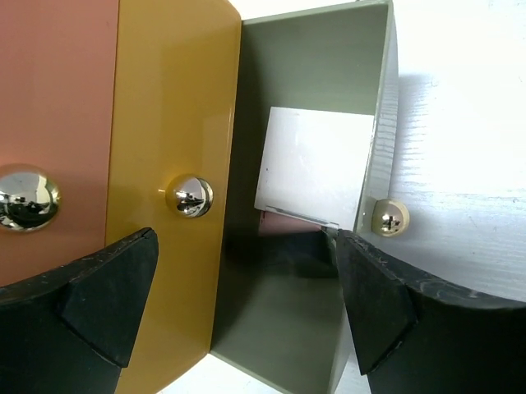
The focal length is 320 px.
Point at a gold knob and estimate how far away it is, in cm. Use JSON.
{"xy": [29, 196], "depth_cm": 9.8}
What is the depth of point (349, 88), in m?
0.170
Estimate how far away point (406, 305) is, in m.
0.079
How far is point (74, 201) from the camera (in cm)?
12.0
